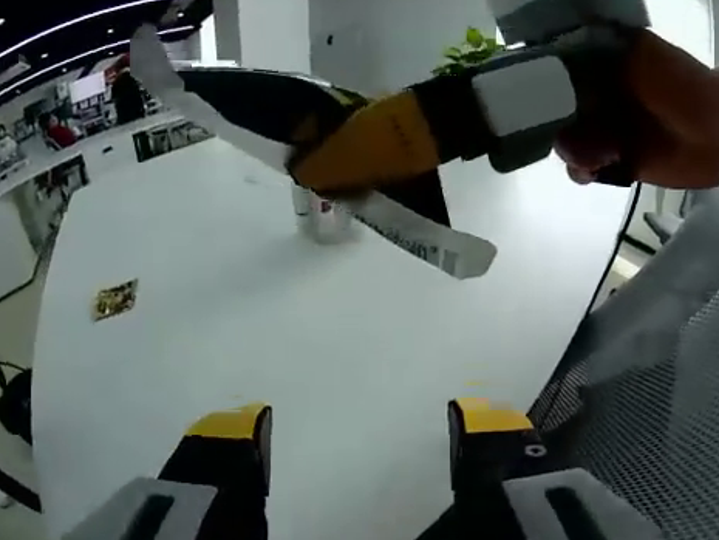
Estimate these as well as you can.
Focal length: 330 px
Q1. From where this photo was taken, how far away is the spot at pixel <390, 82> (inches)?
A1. Roughly 109.1 in from the viewpoint.

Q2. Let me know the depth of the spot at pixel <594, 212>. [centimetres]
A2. I'd estimate 47.6 cm.

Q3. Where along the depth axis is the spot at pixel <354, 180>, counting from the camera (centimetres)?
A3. Depth: 9.2 cm.

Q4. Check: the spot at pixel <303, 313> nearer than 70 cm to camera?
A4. yes

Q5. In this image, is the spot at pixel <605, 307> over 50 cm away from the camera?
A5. no

